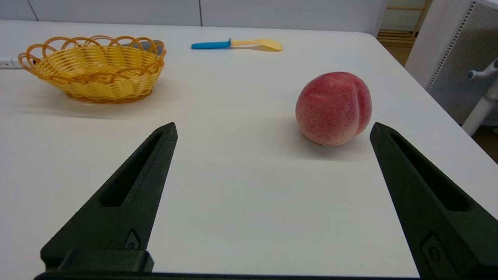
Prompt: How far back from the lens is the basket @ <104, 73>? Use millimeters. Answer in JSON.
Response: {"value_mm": 320}

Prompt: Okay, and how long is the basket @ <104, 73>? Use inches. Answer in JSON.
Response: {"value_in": 6.9}

